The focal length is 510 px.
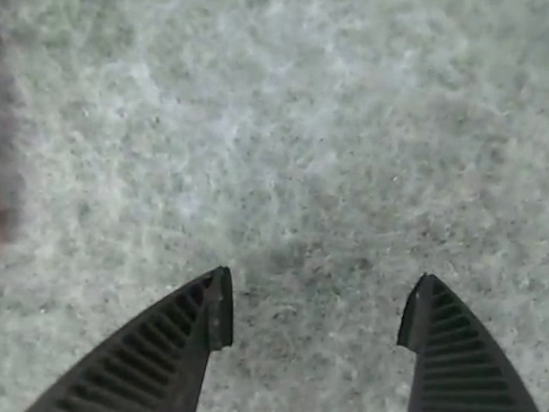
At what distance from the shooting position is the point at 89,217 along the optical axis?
0.12 metres

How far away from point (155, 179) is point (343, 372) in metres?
0.07

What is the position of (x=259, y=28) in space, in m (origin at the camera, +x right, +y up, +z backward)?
(-0.003, 0.041, -0.117)

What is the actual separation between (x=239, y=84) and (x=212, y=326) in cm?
5.6

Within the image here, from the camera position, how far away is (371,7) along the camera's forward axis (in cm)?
12.0

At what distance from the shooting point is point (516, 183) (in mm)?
134

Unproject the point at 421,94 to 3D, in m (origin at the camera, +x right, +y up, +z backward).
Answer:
(0.036, 0.027, -0.126)

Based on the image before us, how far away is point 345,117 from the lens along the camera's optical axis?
124 millimetres

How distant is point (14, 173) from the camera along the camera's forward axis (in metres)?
0.12

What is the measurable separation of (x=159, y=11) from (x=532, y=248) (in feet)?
0.37

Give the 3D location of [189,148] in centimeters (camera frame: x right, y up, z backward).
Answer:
(-2.0, 1.3, -12.0)

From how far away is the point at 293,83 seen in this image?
12.1 centimetres

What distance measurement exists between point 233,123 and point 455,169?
0.06 metres

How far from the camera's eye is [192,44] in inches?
4.56

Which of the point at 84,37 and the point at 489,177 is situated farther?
the point at 489,177

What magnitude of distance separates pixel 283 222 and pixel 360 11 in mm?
53

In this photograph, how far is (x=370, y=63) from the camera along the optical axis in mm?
123

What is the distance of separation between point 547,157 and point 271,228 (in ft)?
0.24

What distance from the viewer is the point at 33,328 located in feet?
0.40
